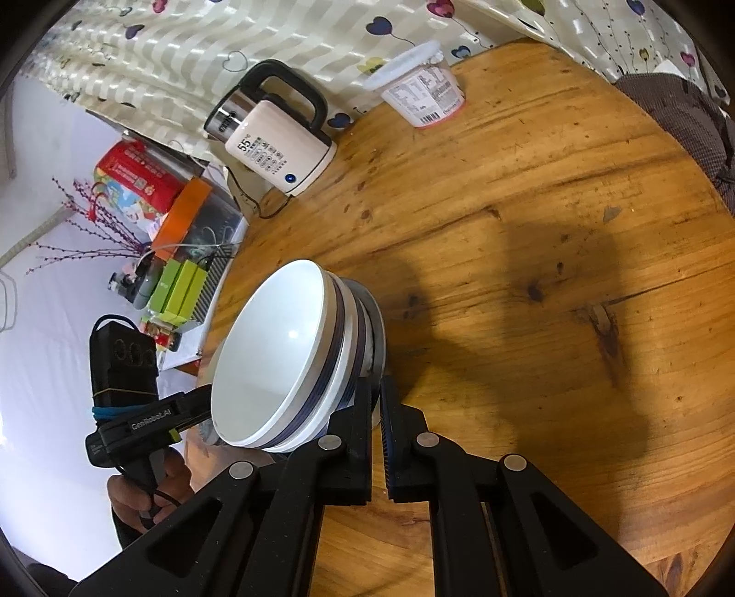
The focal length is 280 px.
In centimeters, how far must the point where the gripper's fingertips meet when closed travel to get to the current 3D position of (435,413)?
5.5

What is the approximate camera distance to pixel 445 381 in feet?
0.54

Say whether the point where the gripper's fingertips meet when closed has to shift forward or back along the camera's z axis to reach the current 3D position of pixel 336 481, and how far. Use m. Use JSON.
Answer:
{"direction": "back", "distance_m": 0.063}

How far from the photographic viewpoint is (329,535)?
0.16 metres

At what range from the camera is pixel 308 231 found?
0.39 m

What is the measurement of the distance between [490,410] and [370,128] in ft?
1.55

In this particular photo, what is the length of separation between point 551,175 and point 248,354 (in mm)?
257

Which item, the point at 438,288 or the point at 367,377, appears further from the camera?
the point at 438,288

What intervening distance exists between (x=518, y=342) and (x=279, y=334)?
152 mm

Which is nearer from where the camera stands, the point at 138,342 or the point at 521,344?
the point at 521,344

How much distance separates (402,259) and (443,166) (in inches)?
4.36

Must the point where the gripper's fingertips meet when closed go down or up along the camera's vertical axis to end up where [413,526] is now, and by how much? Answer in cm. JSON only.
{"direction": "down", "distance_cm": 9.2}

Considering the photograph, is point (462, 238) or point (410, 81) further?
point (410, 81)

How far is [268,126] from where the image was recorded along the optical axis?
38.0 cm

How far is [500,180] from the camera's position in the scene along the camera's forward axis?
19.2 centimetres

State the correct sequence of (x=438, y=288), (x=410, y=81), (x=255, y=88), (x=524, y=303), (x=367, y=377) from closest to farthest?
(x=367, y=377) → (x=524, y=303) → (x=438, y=288) → (x=410, y=81) → (x=255, y=88)

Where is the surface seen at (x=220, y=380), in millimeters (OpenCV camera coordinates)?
(-97, 46, 166)

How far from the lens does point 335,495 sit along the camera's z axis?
0.06 meters

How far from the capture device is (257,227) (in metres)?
0.59

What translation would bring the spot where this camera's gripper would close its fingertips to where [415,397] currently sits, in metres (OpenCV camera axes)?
(0.030, 0.018, 0.043)

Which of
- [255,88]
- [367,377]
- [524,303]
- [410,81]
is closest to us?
[367,377]

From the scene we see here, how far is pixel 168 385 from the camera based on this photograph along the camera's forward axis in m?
1.04

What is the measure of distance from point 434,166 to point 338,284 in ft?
0.64

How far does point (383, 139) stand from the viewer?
14.31 inches

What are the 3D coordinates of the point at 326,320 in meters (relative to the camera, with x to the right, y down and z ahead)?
(-0.017, 0.004, 0.117)

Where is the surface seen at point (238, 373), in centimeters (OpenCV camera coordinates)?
(-8.7, 4.2, 17.5)

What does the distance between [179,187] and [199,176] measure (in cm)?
7.1
